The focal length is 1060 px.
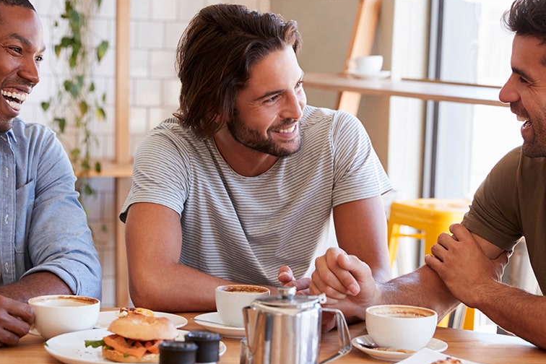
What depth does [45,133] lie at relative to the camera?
7.55ft

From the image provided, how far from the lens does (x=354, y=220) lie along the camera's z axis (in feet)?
7.67

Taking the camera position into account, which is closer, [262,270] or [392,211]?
[262,270]

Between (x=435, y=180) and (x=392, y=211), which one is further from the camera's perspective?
(x=435, y=180)

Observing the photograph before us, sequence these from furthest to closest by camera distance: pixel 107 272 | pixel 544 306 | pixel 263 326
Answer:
1. pixel 107 272
2. pixel 544 306
3. pixel 263 326

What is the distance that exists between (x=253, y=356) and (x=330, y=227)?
40.2 inches

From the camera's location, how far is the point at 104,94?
4.88 m

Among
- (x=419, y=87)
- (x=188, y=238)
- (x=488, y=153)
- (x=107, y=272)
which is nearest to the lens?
(x=188, y=238)

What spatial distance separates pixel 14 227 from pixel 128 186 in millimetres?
2737

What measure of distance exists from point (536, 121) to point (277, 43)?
0.61 metres

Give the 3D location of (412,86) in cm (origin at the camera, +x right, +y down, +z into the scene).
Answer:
(46, -31, 345)

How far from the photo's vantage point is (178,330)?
1.83 m

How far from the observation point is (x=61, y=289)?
201 cm

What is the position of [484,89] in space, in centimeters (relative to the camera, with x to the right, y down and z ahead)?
(64, -28, 320)

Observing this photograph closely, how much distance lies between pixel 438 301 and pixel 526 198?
11.2 inches

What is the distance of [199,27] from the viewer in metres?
2.42

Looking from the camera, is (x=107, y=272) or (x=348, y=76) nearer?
(x=348, y=76)

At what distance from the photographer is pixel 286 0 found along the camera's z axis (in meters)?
5.08

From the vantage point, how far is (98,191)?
496cm

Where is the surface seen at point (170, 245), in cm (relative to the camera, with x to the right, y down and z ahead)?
(-21, 13, 220)

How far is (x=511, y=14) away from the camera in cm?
213

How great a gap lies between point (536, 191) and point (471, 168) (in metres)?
2.06

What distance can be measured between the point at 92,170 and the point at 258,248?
2449 mm
